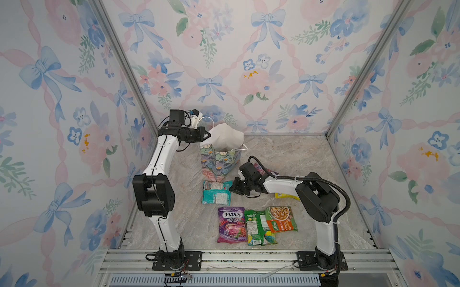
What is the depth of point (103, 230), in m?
0.754
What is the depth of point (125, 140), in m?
0.914
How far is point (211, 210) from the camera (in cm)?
90.0
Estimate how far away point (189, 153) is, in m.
1.125
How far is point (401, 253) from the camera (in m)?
0.725
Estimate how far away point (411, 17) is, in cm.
69.3
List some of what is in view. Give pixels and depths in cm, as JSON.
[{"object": "aluminium rail frame", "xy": [219, 268], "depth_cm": 74.1}]
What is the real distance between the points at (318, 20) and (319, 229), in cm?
85.1
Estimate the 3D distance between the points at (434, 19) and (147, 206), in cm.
113.2
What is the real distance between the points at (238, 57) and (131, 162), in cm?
78.2
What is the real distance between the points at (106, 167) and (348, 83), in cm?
127.6
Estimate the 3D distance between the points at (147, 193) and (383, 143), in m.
1.001
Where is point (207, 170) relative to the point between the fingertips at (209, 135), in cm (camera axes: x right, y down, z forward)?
-2.8, 18.8, 9.9
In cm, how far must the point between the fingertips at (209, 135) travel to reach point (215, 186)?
27.5
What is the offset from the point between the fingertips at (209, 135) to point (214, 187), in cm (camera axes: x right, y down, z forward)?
1.8, 27.0, 5.5
